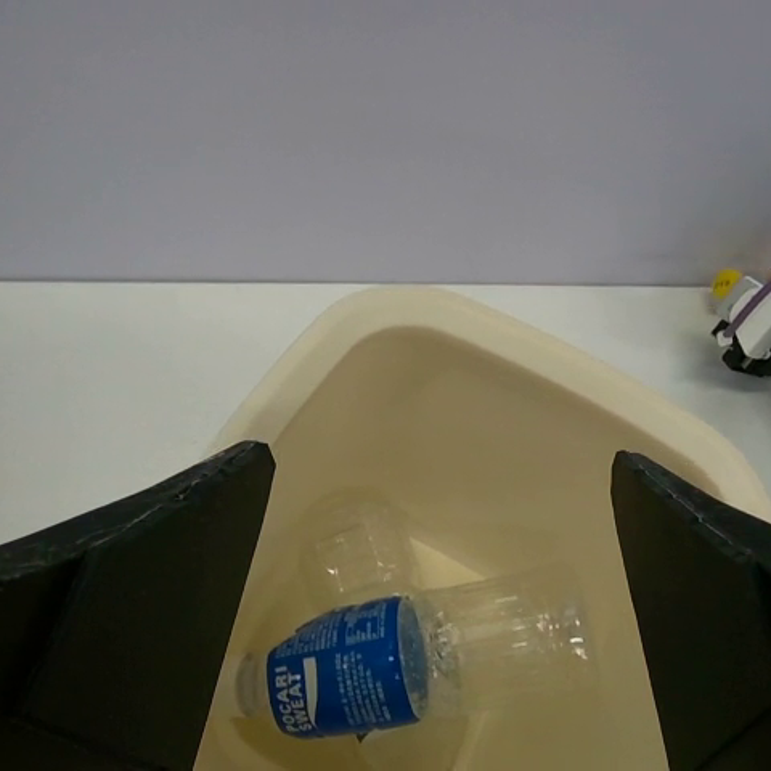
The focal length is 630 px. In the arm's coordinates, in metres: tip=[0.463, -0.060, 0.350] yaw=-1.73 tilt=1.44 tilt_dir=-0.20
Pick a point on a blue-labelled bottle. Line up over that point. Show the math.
Blue-labelled bottle: at (352, 665)
Spot straight below the gripper: (343, 628)
Error right in the image ≈ 0.006 m
Error up in the image ≈ -0.017 m
Image right, in the arm's axes = (cos(yaw), sin(yaw)) = (cos(-1.73), sin(-1.73)) = (-0.159, -0.987)
Image up, in the arm's axes = (-sin(yaw), cos(yaw)) = (0.987, -0.159)
Move = error right · image right + error up · image up = 0.006 · (-0.159, -0.987) + (-0.017) · (0.987, -0.159) = (-0.018, -0.003) m
Target = tip + move = (0.463, -0.060) + (-0.018, -0.003) = (0.445, -0.063) m
Length of the move = √((-0.018)² + (-0.003)²) = 0.018 m
Lined up before the move (within 0.02 m)? 0.018 < 0.02, so yes
